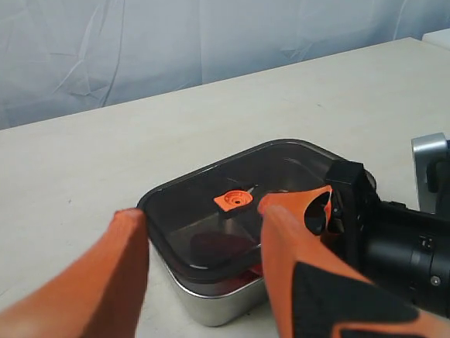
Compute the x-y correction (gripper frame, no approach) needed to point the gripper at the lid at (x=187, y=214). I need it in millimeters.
Left 17 millimeters, then down 157 millimeters.

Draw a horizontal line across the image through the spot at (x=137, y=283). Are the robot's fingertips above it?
Yes.

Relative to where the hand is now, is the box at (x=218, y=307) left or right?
Right.

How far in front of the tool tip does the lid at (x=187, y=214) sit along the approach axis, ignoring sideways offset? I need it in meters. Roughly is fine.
Approximately 0.26 meters.

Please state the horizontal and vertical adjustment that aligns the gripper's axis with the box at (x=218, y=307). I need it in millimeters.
Right 13 millimeters, then down 183 millimeters.

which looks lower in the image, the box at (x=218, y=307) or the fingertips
The box at (x=218, y=307).

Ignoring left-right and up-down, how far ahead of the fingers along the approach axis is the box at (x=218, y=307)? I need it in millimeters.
Approximately 156 millimeters.

